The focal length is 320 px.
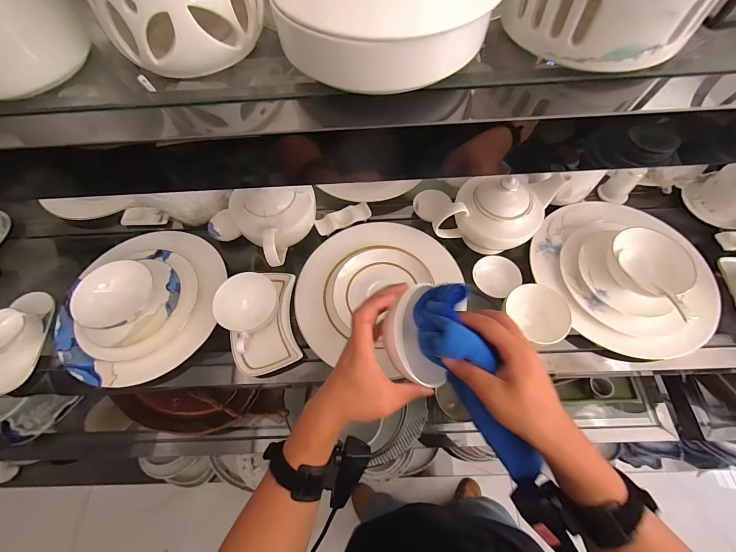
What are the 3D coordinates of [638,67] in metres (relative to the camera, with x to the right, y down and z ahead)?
(0.168, -0.129, 0.201)

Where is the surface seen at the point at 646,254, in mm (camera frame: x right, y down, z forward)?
(412, -32, 480)

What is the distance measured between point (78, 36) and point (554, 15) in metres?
0.34

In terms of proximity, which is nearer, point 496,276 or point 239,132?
point 239,132

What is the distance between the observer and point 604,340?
0.47 meters

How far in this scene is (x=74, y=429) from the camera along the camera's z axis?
1163 mm

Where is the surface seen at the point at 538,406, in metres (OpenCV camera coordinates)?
(0.149, 0.114, 0.284)

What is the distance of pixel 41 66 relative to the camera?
238 mm

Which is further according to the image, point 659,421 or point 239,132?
point 659,421

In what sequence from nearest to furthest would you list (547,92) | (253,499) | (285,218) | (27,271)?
(547,92)
(253,499)
(285,218)
(27,271)

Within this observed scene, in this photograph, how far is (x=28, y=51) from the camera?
0.23 meters

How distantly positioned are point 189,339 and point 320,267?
0.803ft

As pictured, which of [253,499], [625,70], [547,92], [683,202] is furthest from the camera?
[683,202]

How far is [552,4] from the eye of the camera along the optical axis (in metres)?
0.19

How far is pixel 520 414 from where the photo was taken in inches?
11.15

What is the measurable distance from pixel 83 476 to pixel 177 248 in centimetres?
127.9

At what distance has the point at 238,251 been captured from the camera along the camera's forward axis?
0.64 meters

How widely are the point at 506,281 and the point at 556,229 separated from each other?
0.14 m

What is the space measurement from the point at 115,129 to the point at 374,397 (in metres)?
0.34

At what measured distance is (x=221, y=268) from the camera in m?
0.55

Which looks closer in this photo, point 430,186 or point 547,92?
point 547,92

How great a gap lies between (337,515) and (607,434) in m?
0.89

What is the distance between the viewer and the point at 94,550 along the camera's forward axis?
1206 millimetres
